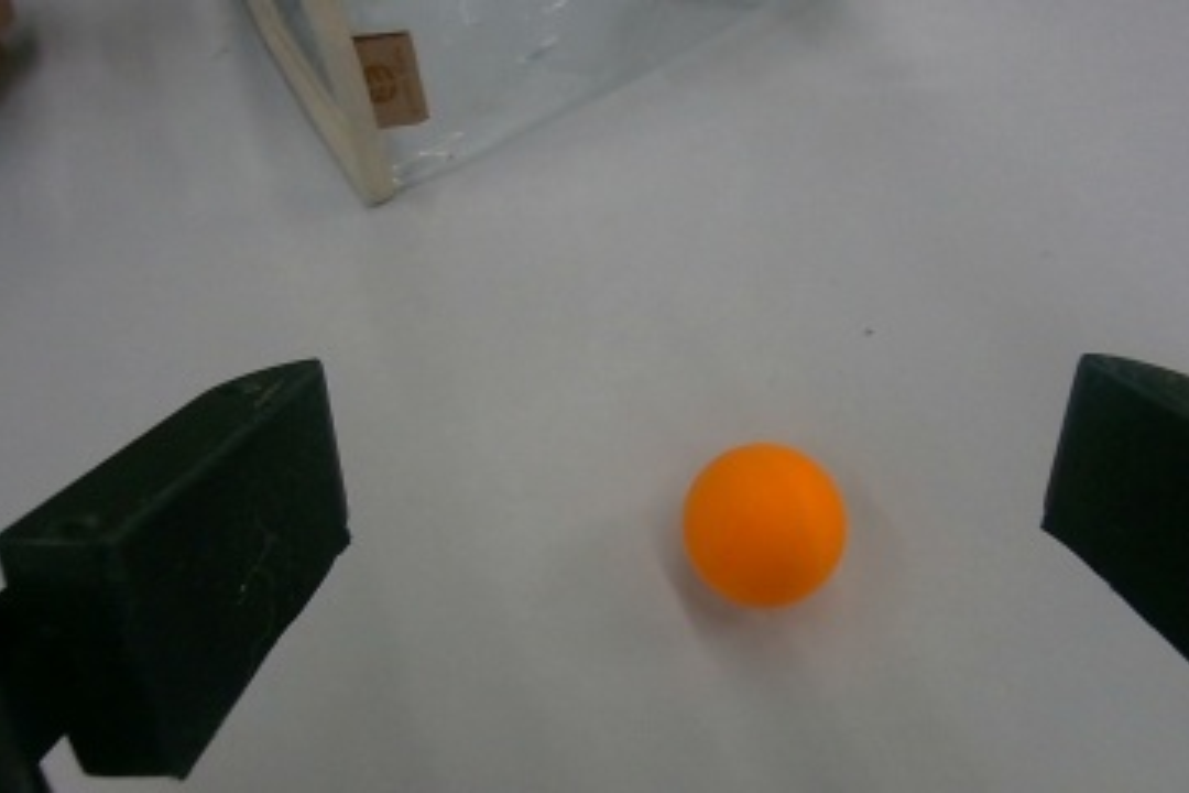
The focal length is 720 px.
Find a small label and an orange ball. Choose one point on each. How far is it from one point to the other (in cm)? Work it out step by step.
Small label: pixel (384, 47), depth ≈ 22.1 cm
Orange ball: pixel (764, 513), depth ≈ 16.3 cm
Difference in the image plane ≈ 17.2 cm
Depth difference = 22.1 - 16.3 = 5.8 cm
Straight-line distance = sqrt(difference in the image plane^2 + depth difference^2) = sqrt(17.2^2 + 5.8^2) = 18.2 cm
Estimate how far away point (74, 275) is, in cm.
25.4
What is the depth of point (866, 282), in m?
0.234
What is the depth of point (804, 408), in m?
0.214
